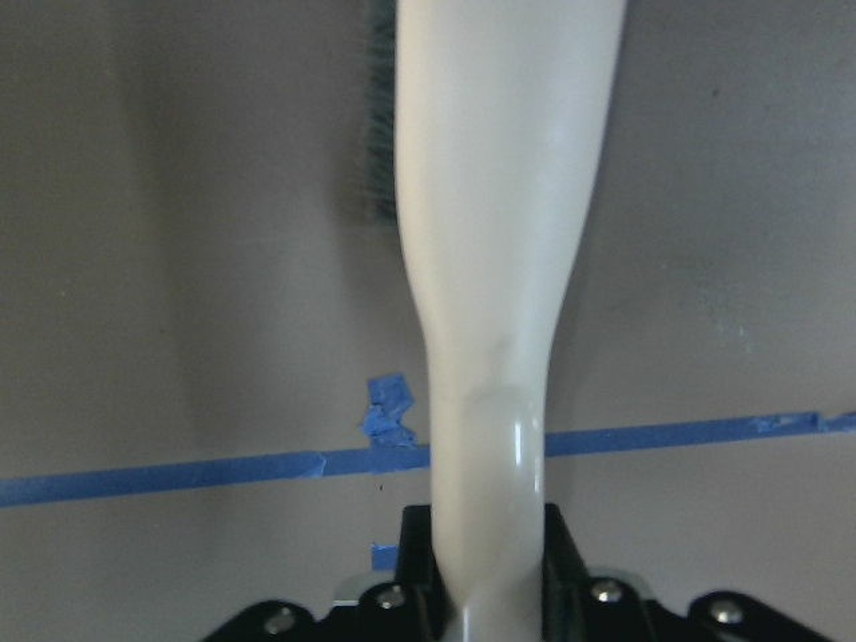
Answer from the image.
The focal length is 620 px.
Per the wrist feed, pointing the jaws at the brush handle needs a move up.
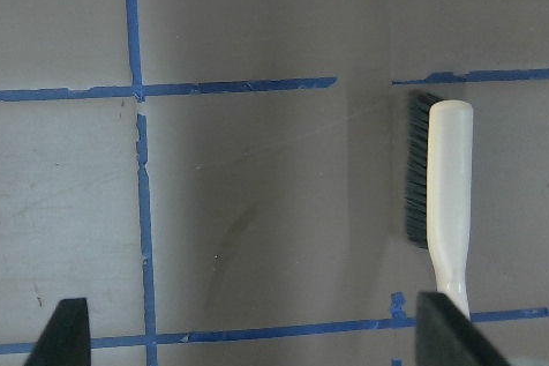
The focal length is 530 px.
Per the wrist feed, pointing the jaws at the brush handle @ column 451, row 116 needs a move up.
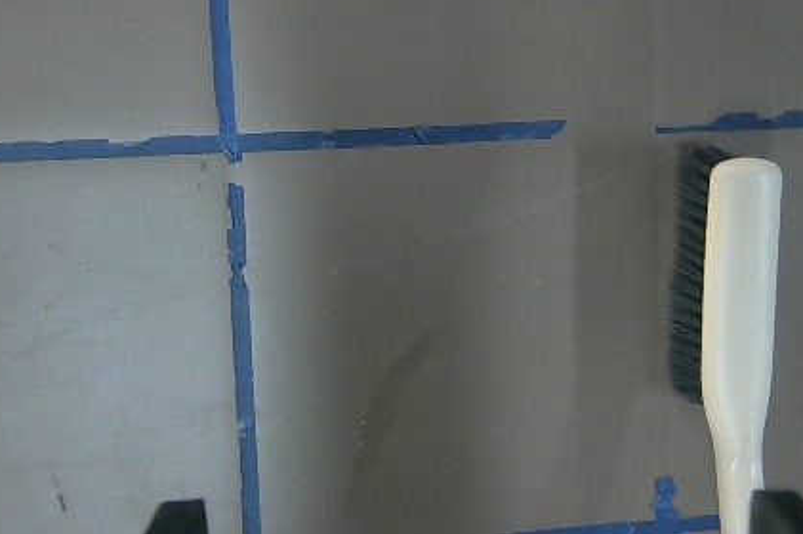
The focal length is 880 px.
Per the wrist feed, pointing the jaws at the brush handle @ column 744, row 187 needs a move up.
